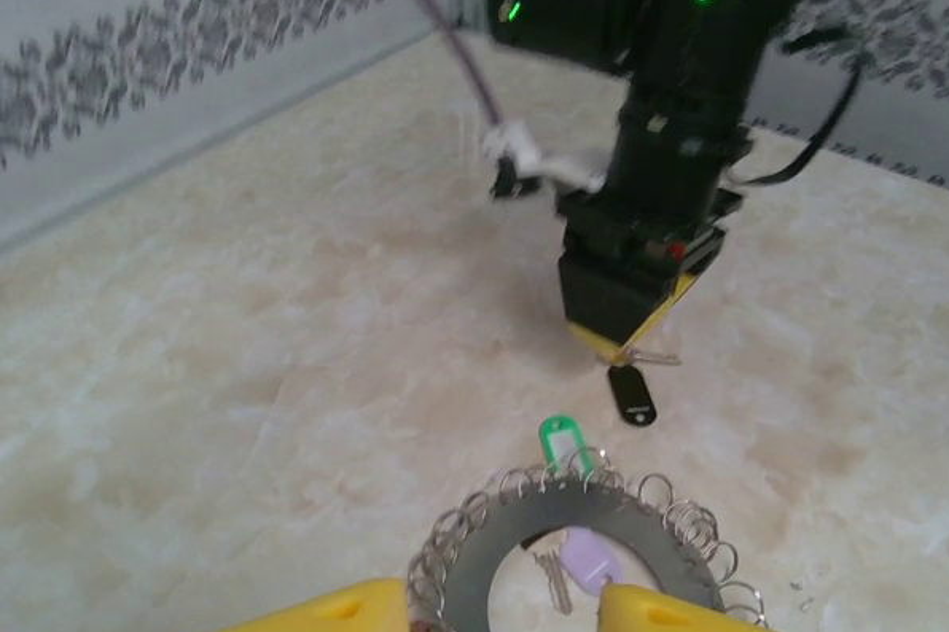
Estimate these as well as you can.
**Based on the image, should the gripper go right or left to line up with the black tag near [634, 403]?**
Right

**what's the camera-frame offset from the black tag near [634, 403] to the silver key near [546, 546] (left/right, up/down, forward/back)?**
Left: 56 mm, then down: 71 mm, then back: 55 mm

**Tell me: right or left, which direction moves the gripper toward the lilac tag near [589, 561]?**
Right

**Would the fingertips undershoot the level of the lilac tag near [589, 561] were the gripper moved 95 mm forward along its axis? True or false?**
True

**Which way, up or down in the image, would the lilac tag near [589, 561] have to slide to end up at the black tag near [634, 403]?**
Up

